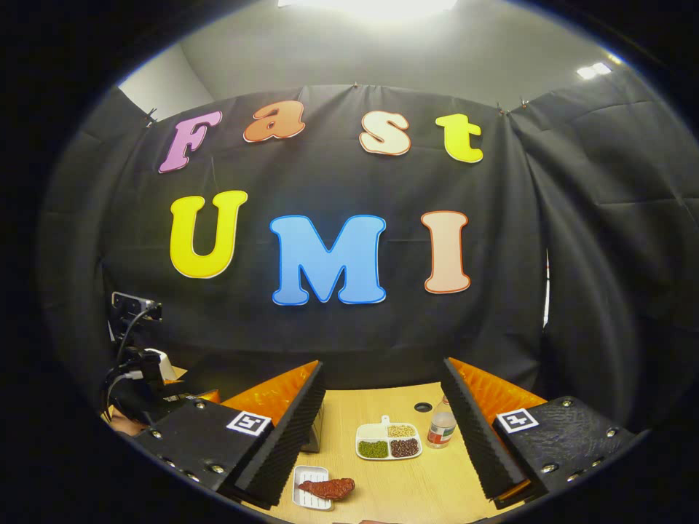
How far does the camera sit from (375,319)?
0.691m

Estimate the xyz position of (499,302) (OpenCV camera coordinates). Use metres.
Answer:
(0.514, 0.158, 0.672)

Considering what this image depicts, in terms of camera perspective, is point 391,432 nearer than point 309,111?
Yes

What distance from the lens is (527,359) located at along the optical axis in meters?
0.635

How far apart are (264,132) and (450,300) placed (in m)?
0.908

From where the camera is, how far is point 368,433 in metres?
0.434

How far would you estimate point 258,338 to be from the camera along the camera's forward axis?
2.218 feet

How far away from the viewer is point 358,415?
0.529m

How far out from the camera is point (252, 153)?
0.656 m

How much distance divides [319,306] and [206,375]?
1.760 ft

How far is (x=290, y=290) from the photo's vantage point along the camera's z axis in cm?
68.6

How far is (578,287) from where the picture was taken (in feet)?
1.567

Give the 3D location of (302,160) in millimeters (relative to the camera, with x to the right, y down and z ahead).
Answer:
(-160, -368, 676)

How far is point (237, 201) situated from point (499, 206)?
34.74 inches

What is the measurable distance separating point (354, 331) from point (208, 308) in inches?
19.33

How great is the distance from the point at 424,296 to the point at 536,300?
43.7cm

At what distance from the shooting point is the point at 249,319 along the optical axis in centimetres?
67.5

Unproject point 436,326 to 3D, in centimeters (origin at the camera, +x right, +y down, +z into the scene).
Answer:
(27.9, 23.9, 69.3)

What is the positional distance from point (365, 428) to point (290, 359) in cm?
34.2

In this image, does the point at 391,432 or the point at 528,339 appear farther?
the point at 528,339
